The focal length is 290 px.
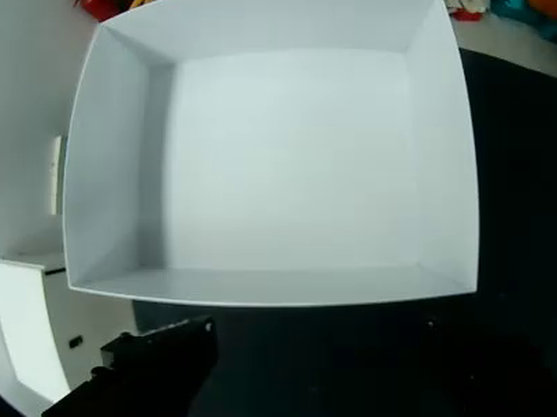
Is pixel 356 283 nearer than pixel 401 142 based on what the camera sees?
Yes

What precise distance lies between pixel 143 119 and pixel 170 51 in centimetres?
10.4

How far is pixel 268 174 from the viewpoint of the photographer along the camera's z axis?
1.145 feet

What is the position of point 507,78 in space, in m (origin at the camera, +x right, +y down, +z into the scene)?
(0.342, -0.214, 0.310)

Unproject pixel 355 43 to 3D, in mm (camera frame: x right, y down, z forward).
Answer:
(92, -222, 328)

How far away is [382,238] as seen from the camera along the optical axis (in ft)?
1.08

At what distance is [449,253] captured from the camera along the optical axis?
0.23m

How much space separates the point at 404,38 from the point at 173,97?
12.60 inches

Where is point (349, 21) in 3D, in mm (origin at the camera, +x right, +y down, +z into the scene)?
(74, -222, 280)

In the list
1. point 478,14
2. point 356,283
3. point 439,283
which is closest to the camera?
point 439,283

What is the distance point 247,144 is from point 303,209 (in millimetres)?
108

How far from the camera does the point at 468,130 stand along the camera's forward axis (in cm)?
19.0

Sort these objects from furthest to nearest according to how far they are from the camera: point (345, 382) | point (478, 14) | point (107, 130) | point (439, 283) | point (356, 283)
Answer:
point (478, 14)
point (345, 382)
point (107, 130)
point (356, 283)
point (439, 283)

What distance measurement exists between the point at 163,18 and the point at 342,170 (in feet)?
0.95

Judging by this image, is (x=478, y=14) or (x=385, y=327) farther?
(x=478, y=14)

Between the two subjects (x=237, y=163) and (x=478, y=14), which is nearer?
(x=237, y=163)

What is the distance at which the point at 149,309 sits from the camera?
36.6cm

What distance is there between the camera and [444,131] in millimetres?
238

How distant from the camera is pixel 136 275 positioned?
313 millimetres

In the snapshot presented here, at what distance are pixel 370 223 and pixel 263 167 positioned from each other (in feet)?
0.48

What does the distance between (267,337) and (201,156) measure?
0.24 metres

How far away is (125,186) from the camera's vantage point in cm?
34.3

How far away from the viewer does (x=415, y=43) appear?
0.938ft
